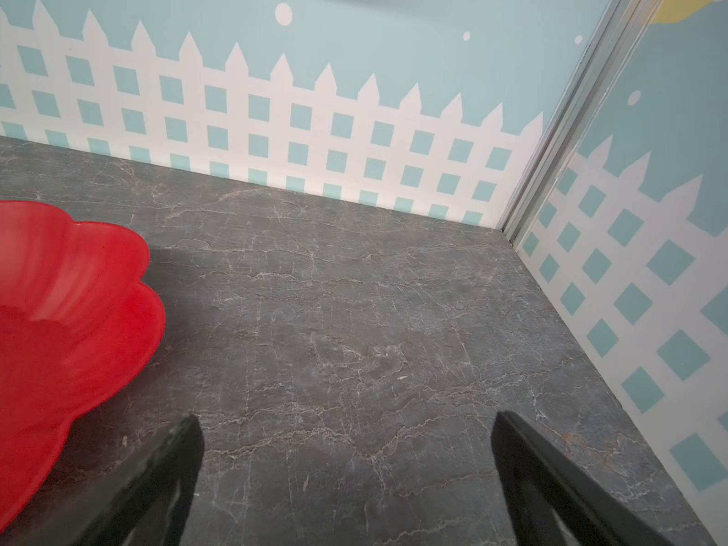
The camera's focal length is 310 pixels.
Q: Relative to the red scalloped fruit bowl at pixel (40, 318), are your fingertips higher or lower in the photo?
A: lower
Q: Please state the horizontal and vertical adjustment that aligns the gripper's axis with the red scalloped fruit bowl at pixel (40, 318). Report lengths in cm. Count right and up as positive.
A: -22.0, -4.8
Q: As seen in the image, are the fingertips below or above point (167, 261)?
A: below
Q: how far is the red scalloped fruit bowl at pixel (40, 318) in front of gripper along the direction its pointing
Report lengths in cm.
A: 12.2
